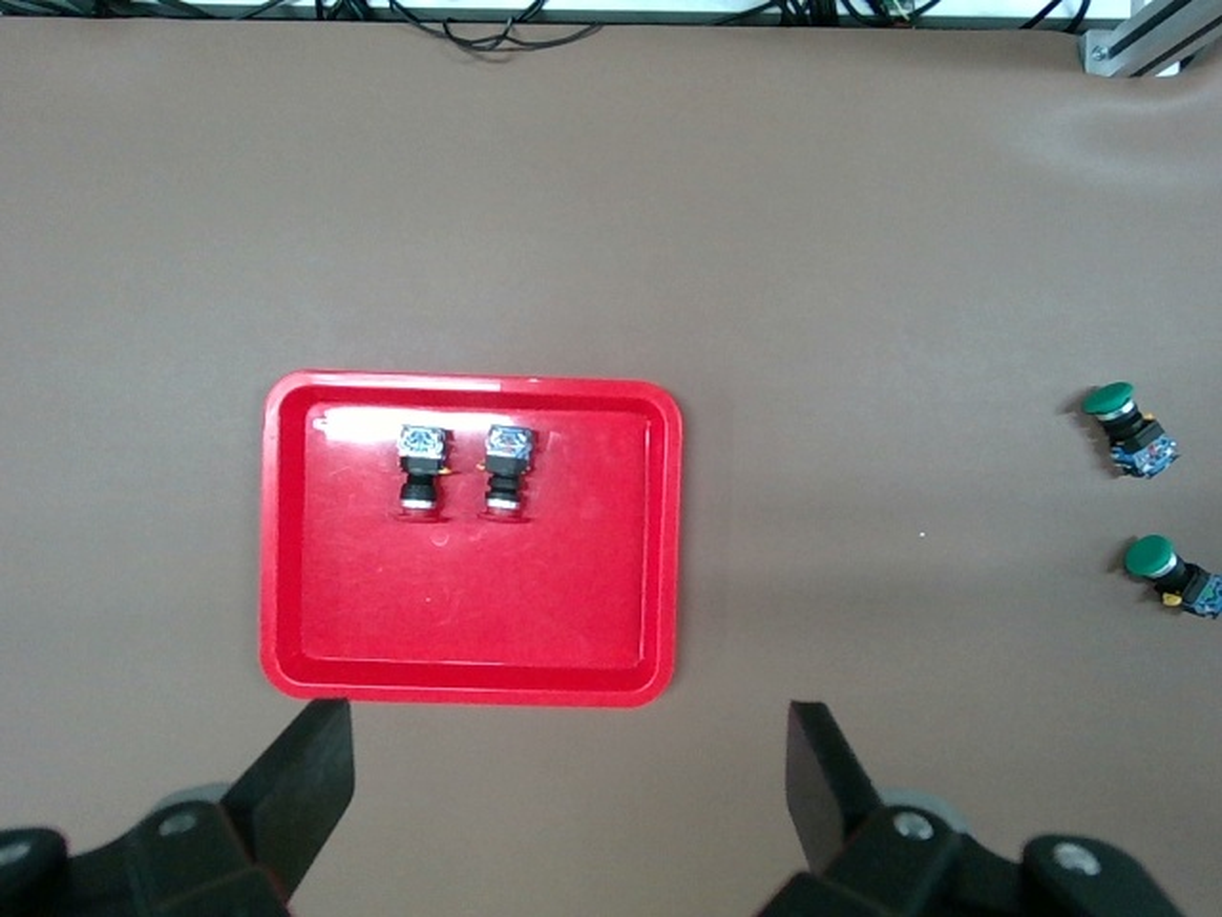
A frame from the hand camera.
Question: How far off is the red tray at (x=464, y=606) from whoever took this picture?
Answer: 62.0 centimeters

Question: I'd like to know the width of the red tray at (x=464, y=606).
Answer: 33.0 centimeters

